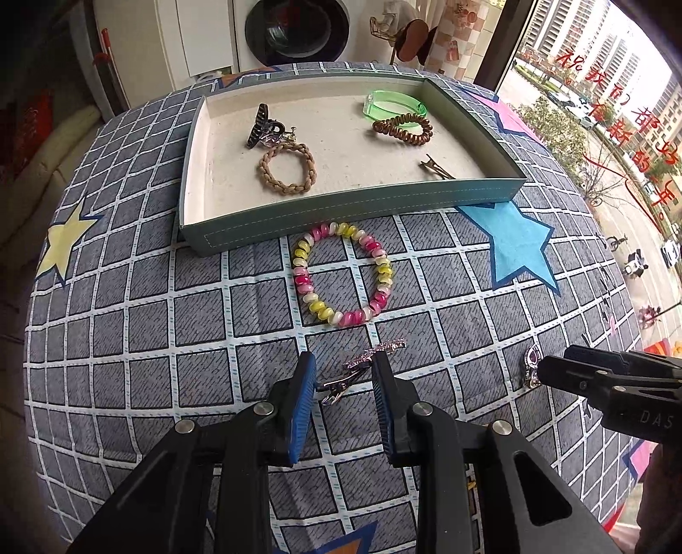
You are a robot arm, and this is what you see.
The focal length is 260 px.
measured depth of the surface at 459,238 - 7.6 inches.
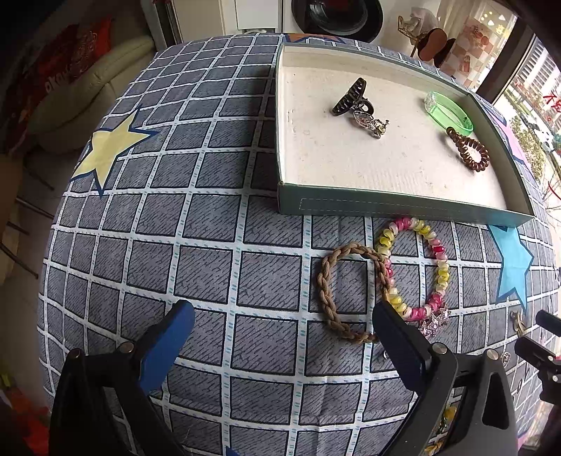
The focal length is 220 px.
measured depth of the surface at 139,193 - 5.8 inches.
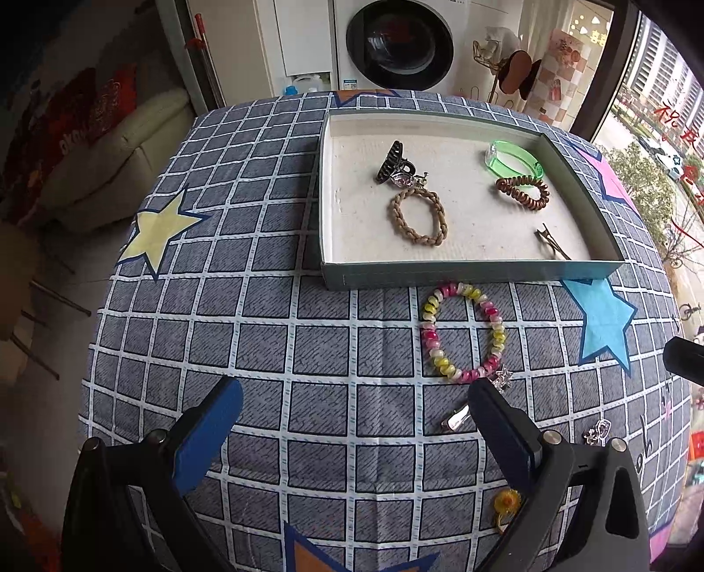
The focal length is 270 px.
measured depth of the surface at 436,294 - 7.3 inches.
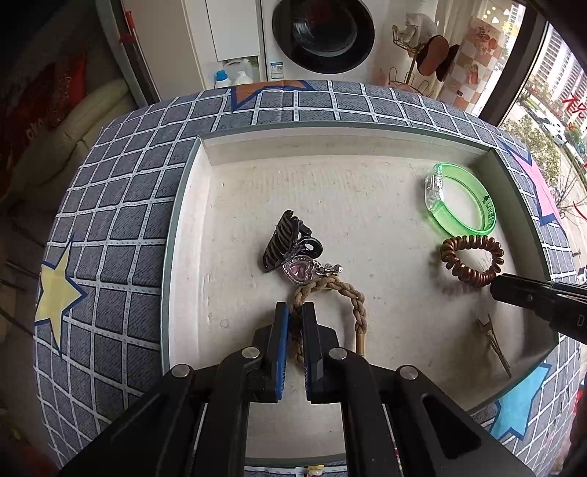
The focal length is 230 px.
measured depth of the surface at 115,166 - 7.4 inches.
